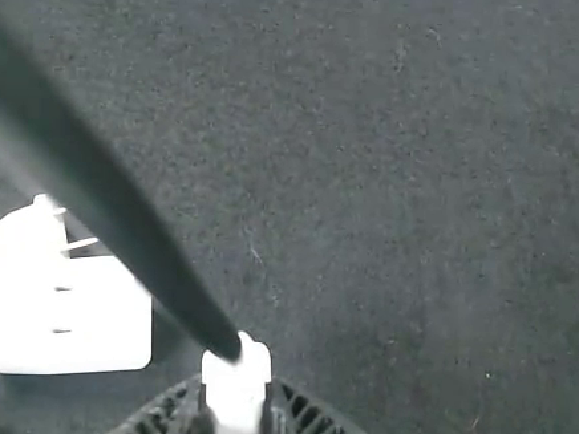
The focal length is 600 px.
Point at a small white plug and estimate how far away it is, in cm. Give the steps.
Location: (234, 389)
Endpoints: (206, 395), (266, 395)
Apparent size = 266 - 206 = 60 px
Real size ≈ 1.2 cm
Depth = focal length · real size / apparent size = 600 · 1.2 / 60 = 12.0 cm
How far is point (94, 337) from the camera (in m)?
0.161
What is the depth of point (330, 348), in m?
0.184
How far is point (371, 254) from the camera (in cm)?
19.2
